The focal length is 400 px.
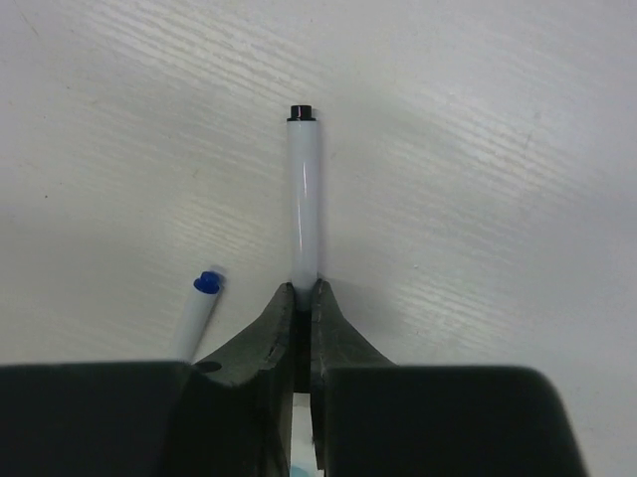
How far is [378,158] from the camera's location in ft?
0.439

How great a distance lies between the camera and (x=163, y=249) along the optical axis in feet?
0.491

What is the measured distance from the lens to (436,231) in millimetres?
140

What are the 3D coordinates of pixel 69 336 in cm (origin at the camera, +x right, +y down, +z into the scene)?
(-10.6, 4.0, 16.4)

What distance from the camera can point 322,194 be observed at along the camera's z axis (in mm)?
139

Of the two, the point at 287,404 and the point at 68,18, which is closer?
the point at 287,404

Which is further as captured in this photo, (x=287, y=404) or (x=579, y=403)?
(x=579, y=403)

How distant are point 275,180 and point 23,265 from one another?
110 millimetres

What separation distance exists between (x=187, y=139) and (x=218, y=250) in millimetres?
42

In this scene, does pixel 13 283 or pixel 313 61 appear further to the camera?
pixel 13 283

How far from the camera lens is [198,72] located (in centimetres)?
13.0

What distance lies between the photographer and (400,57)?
12.4 centimetres

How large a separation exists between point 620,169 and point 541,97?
0.036 m

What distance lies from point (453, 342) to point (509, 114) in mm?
85

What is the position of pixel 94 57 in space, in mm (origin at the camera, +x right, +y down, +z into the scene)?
(-76, -62, 131)

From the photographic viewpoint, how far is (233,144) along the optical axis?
0.136m

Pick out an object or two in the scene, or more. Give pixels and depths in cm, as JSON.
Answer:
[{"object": "blue-ended pen", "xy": [200, 309], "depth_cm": 15.0}]

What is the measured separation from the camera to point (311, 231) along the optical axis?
13.9 centimetres
